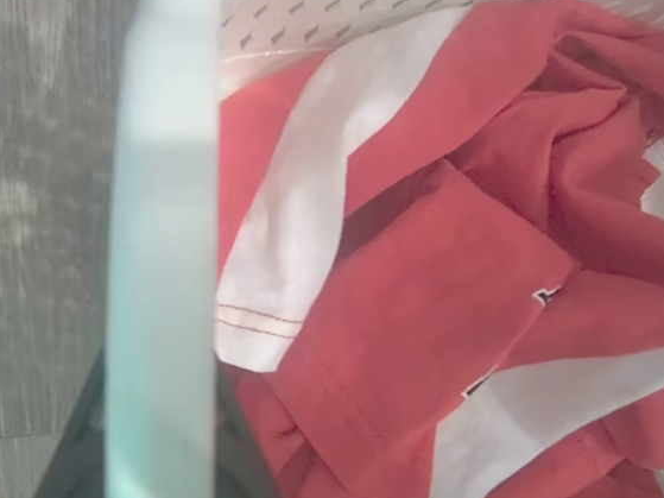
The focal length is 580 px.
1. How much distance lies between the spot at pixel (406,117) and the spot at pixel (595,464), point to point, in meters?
Around 0.128 meters.
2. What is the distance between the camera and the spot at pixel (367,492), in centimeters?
Estimated at 17.8 centimeters.
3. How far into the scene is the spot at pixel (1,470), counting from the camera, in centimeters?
Estimated at 19.0 centimeters.
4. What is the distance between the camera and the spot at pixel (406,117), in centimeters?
About 18.9 centimeters from the camera.
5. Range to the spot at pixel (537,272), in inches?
Its depth is about 7.4 inches.
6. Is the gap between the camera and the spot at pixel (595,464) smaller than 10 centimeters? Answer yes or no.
no
